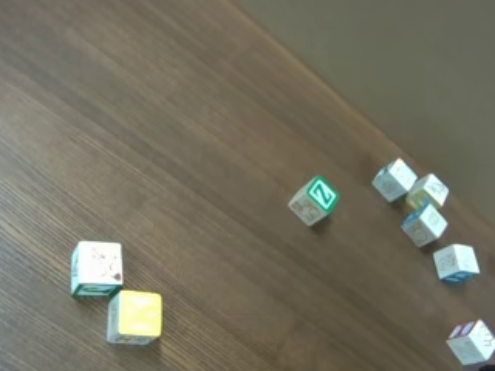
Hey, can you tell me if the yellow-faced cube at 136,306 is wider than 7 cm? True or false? false
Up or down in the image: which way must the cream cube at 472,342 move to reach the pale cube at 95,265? up
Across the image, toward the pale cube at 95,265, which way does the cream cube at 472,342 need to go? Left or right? left
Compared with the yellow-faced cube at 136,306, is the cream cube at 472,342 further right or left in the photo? right
